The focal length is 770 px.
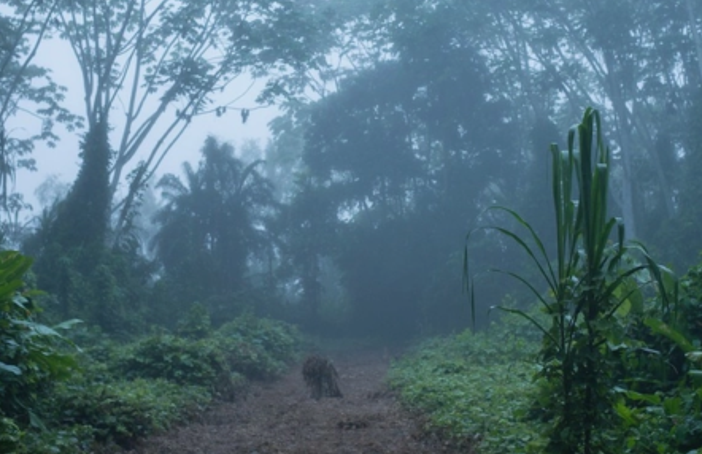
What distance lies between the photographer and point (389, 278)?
75.7ft

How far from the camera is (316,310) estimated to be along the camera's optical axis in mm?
23934

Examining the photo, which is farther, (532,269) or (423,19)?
(423,19)

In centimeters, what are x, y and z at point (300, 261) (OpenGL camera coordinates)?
(-157, -108, -2434)

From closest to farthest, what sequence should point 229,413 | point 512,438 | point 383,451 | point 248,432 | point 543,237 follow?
point 512,438 → point 383,451 → point 248,432 → point 229,413 → point 543,237

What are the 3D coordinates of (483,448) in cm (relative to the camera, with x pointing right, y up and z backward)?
(82, -136, -470)

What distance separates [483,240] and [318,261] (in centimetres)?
616

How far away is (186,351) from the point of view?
31.6ft

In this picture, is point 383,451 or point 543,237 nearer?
point 383,451

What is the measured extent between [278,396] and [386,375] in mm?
2230

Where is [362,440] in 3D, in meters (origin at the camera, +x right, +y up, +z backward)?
(0.10, -1.73, -6.25)

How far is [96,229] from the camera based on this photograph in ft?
57.1

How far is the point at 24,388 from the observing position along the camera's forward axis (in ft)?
16.9

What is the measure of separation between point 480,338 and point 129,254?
33.8 ft

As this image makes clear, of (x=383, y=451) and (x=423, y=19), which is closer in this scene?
(x=383, y=451)

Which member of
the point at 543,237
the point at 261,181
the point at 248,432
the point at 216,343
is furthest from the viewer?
the point at 261,181

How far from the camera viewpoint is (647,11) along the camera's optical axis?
19.5 meters

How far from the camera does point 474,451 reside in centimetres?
493

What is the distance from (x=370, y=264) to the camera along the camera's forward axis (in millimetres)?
23459

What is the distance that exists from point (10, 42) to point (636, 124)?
15441 millimetres

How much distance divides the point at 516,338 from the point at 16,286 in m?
8.16

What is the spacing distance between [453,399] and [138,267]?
48.6 feet

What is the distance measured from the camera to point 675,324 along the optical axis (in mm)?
5459
